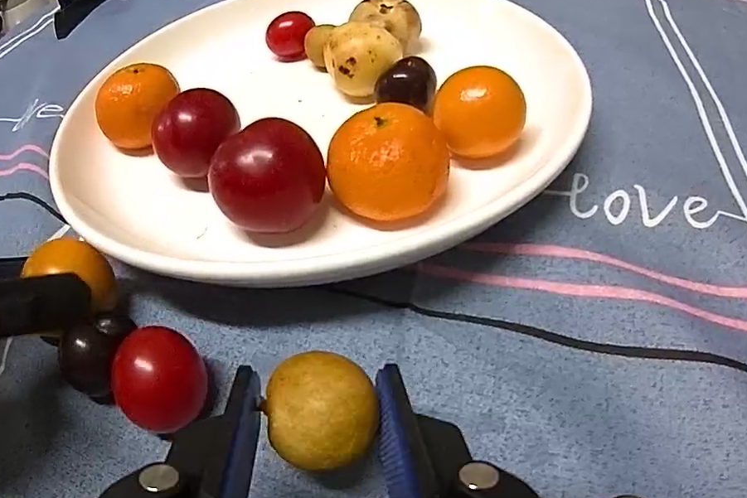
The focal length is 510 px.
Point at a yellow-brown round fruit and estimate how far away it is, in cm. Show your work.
Position in the image: (322, 408)
Opposite edges: (267, 420), (377, 400)
Size in the image = √((377 - 267)² + (420 - 400)²) = 112 px
Physical size ≈ 2.5 cm
Distance from the camera = focal length × physical size / size in the image = 510 × 2.5 / 112 = 11.4 cm
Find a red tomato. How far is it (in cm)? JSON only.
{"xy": [161, 382], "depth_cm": 14.0}
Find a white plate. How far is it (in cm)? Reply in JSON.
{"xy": [133, 210], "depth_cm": 21.3}
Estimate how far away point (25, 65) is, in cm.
40.9
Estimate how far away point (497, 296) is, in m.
0.163
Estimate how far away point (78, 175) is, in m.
0.212
